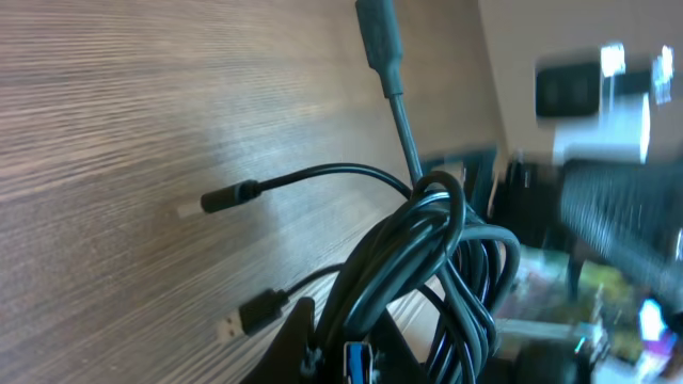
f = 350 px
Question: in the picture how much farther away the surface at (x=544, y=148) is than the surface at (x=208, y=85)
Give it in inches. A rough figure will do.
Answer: 22

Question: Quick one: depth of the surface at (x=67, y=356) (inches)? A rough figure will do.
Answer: 7

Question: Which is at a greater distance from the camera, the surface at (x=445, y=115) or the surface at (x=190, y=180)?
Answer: surface at (x=445, y=115)

